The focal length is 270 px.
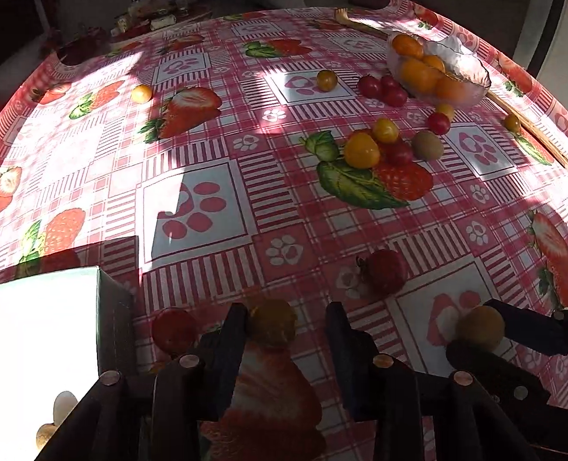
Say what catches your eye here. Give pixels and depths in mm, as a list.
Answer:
- orange fruit (273, 322): 107 mm

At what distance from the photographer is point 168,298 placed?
13.0 centimetres

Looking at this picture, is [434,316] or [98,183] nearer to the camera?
[434,316]

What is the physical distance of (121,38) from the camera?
1132mm

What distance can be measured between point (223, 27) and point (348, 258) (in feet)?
1.555

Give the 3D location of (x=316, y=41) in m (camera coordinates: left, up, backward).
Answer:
(-0.046, 0.274, -0.319)

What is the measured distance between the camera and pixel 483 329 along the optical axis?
3.82 inches

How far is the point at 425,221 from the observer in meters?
0.154

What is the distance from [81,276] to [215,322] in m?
0.070

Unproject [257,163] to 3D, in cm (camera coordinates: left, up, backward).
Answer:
(1.8, 4.6, -18.0)

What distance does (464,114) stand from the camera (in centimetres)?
22.7

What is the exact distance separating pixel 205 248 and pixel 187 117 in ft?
0.447

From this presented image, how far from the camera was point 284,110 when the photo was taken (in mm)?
214

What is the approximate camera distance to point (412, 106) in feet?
0.740

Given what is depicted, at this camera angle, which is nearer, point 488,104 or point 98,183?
point 98,183

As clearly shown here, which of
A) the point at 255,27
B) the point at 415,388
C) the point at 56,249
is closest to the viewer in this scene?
the point at 415,388

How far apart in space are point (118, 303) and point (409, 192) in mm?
185

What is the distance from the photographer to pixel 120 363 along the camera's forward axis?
0.312 ft
